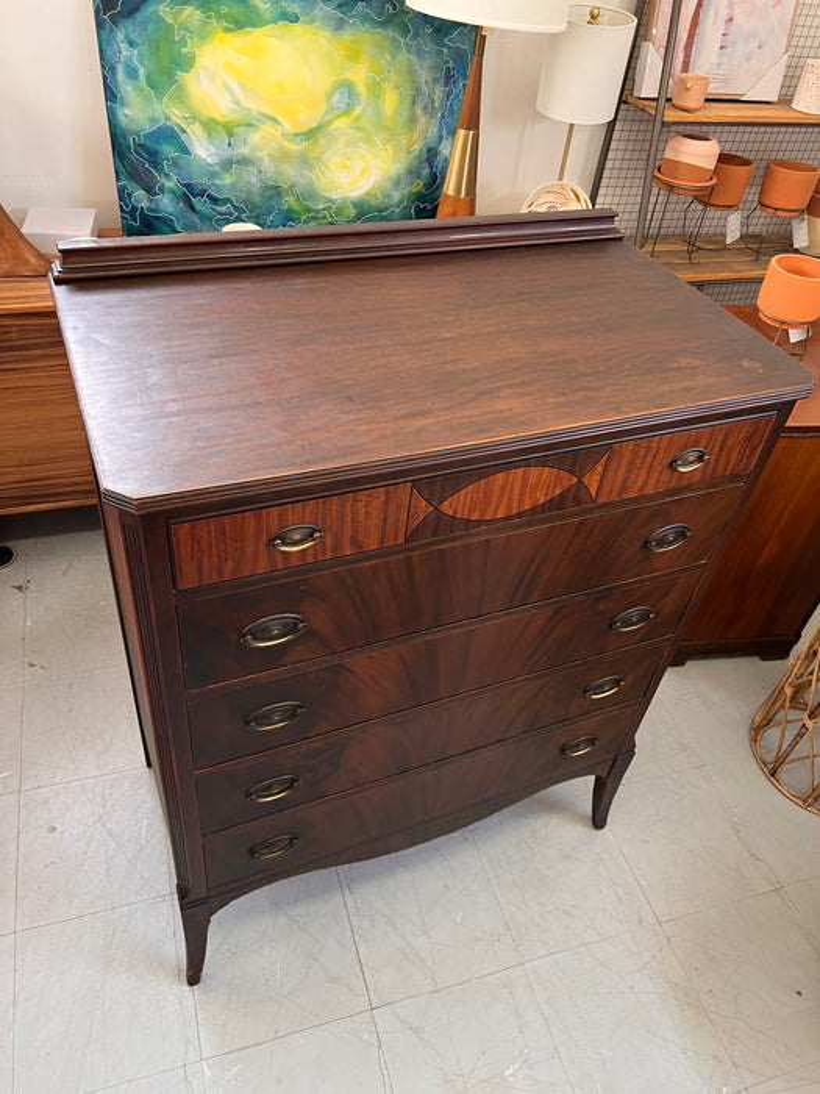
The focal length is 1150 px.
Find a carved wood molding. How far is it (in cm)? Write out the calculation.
Location: (324, 243)
Edges: (52, 266), (614, 224)
Size in pixels = sqrt((614 - 52)^2 + (266 - 224)^2) = 564 px
Physical size ≈ 87.6 cm
Distance from the camera = focal length * physical size / size in pixels = 1150 * 87.6 / 564 = 178.6 cm
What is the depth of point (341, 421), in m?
1.463
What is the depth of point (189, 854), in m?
1.778
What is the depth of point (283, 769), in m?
1.745
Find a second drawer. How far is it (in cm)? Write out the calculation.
Location: (438, 586)
Edges: (185, 643), (733, 507)
Size in pixels = sqrt((733 - 185)^2 + (643 - 507)^2) = 565 px
Physical size ≈ 78.6 cm
Distance from the camera = focal length * physical size / size in pixels = 1150 * 78.6 / 565 = 160.0 cm
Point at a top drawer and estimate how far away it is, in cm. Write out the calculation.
Location: (458, 502)
Edges: (177, 558), (762, 441)
Size in pixels = sqrt((762 - 177)^2 + (558 - 441)^2) = 597 px
Physical size ≈ 78.4 cm
Distance from the camera = focal length * physical size / size in pixels = 1150 * 78.4 / 597 = 151.0 cm
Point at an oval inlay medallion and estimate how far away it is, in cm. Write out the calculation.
Location: (508, 493)
Edges: (441, 510), (575, 477)
Size in pixels = sqrt((575 - 441)^2 + (510 - 477)^2) = 138 px
Physical size ≈ 18.5 cm
Distance from the camera = focal length * physical size / size in pixels = 1150 * 18.5 / 138 = 154.2 cm
